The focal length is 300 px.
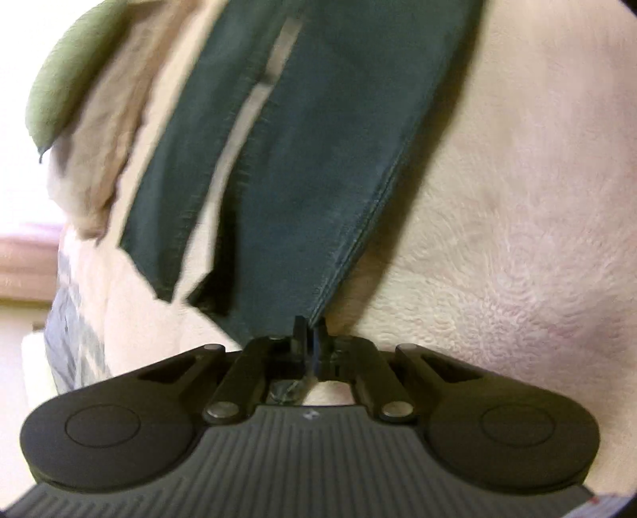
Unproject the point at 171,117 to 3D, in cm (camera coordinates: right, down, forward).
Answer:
(-20.8, -21.4, 36.3)

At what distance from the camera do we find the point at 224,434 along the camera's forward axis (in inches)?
2.21

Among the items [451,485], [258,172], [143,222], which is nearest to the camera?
[451,485]

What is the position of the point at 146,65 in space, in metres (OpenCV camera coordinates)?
(-0.350, -0.417, 0.447)

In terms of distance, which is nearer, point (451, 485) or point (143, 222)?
point (451, 485)

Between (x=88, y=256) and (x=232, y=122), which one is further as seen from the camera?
(x=88, y=256)

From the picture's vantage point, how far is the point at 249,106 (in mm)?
272

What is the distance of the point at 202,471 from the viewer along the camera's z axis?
0.045 meters

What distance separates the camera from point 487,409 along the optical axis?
0.059 m

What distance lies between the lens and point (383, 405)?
0.219ft

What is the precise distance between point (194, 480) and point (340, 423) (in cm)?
3.5

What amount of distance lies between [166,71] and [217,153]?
393 mm

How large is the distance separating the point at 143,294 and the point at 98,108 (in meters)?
0.427

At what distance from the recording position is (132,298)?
402 millimetres

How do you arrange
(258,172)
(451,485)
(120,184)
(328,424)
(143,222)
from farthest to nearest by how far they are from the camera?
1. (120,184)
2. (143,222)
3. (258,172)
4. (328,424)
5. (451,485)

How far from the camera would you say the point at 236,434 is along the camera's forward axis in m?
0.056

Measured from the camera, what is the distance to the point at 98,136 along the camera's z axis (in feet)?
1.483

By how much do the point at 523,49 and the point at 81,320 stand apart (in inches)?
38.21

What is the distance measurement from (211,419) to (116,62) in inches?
28.20

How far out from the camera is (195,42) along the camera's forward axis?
0.436 meters

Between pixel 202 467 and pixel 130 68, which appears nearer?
pixel 202 467

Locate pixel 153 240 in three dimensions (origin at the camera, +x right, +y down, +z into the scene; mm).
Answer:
(-207, -30, 345)

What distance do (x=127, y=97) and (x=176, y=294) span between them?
0.456m
